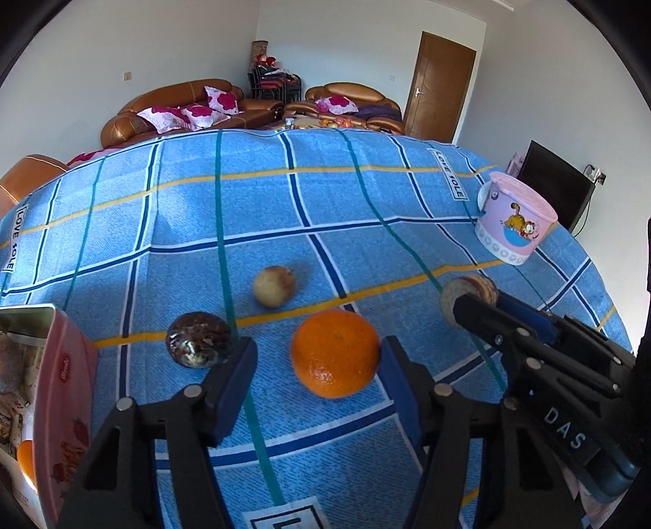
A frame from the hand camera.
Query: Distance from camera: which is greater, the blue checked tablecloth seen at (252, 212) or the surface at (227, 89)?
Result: the surface at (227, 89)
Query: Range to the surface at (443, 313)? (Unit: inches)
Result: approximately 5.7 in
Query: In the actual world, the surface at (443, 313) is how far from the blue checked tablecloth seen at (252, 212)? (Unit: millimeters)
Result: approximately 179 mm
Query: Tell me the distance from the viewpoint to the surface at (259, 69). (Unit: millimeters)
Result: approximately 2611 mm
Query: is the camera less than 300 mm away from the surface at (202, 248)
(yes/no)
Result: yes
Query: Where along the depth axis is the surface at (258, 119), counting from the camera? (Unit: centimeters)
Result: approximately 230.3 cm
